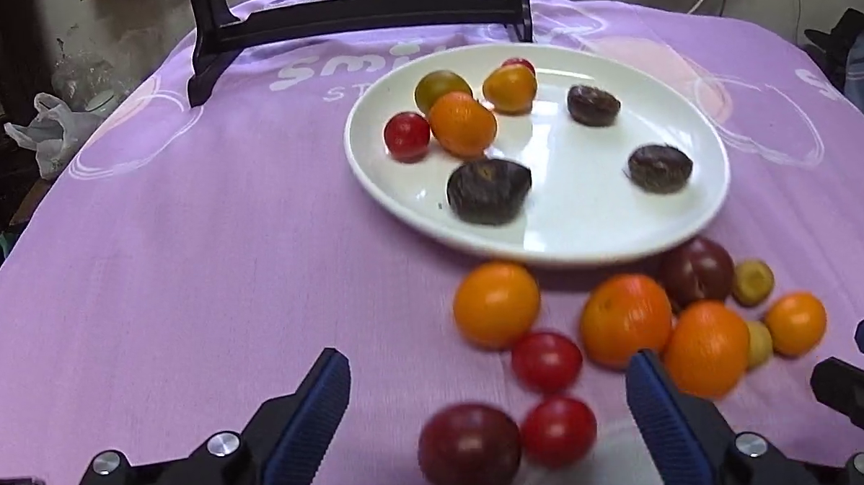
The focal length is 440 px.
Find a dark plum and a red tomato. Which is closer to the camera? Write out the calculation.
Dark plum: pixel (469, 450), depth ≈ 14.2 cm
Red tomato: pixel (407, 136), depth ≈ 27.0 cm
Compare the depths: 14.2 < 27.0
Answer: dark plum
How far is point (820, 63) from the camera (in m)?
0.957
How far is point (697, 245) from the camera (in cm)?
20.6
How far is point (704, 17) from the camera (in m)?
0.527
